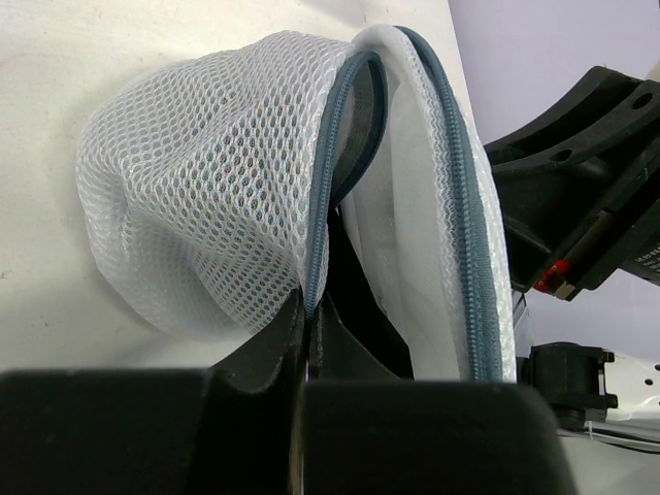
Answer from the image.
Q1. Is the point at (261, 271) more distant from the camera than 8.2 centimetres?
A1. yep

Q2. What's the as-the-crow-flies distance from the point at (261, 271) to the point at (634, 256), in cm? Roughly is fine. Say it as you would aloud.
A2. eighteen centimetres

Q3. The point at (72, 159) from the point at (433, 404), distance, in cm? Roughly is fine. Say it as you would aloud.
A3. twenty-two centimetres

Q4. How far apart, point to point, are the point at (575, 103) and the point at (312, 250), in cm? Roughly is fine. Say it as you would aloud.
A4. sixteen centimetres

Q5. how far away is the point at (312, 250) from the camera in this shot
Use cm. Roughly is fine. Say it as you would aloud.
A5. twelve centimetres

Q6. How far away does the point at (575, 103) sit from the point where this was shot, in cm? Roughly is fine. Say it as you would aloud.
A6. nineteen centimetres

